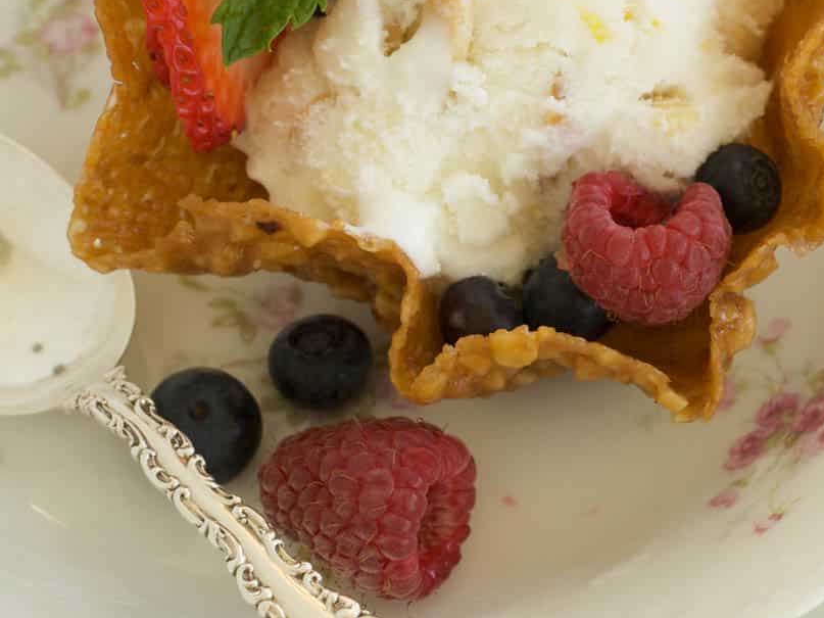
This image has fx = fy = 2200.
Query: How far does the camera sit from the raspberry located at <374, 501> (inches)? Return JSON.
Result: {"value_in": 8.6}
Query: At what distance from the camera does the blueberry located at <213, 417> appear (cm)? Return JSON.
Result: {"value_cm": 23.6}
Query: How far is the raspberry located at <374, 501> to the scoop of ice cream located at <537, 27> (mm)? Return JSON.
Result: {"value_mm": 52}
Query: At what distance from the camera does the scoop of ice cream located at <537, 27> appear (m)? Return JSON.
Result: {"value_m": 0.229}
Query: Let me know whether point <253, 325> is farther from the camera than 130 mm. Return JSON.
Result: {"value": true}
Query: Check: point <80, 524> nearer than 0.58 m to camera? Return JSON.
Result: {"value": true}
